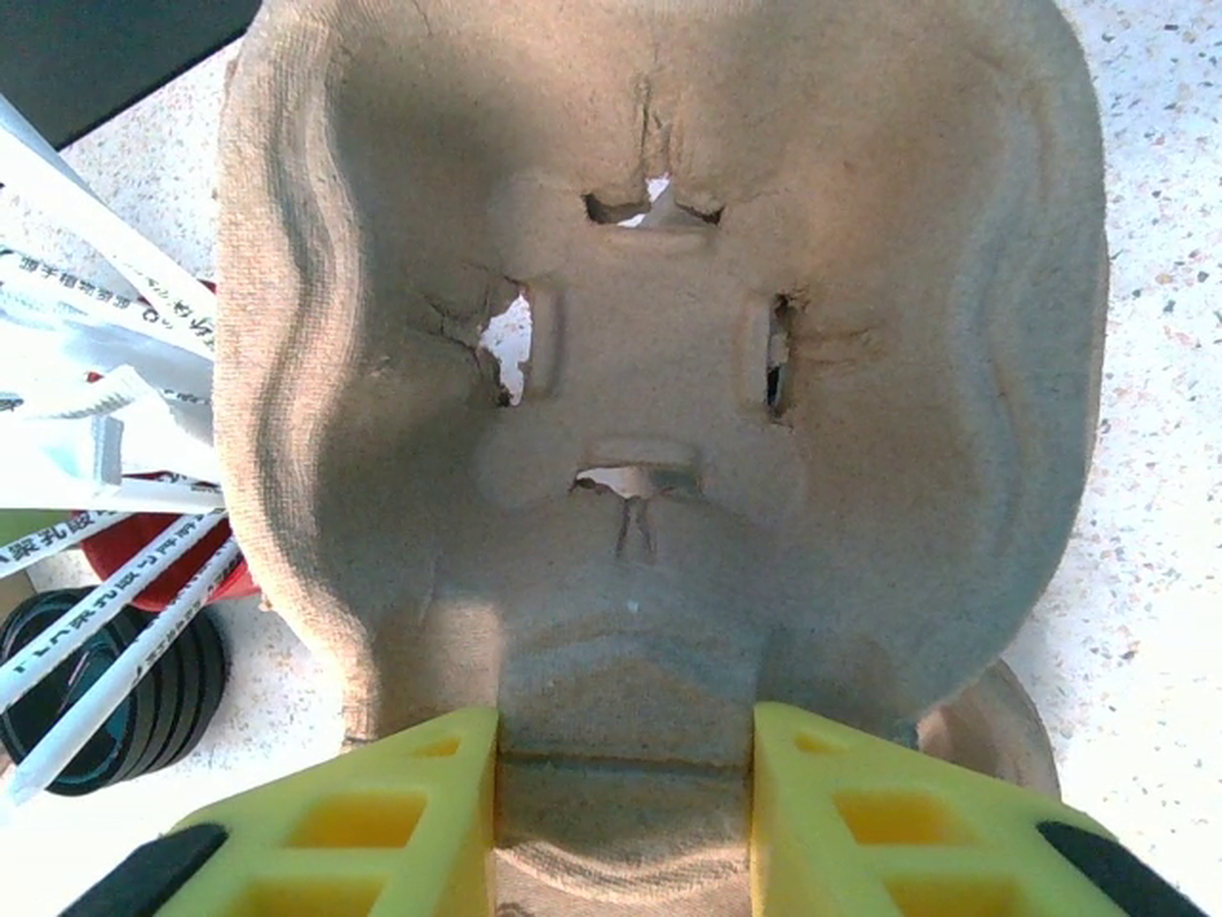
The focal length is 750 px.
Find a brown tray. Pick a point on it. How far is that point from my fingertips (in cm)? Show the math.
Where the fingertips would meet: pixel (624, 744), depth ≈ 9.3 cm
Brown tray: pixel (650, 383), depth ≈ 13.2 cm
Ahead = object depth - fingertip depth = 13.2 - 9.3 = 3.9 cm
Right of the fingertips ≈ 0.5 cm
Down from the fingertips ≈ -4.9 cm
Total distance = √(ahead² + right² + down²) = √(3.9² + 0.5² + (-4.9)²) = 6.3 cm
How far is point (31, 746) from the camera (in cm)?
33.4
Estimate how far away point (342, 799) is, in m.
0.071
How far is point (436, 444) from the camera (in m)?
0.112
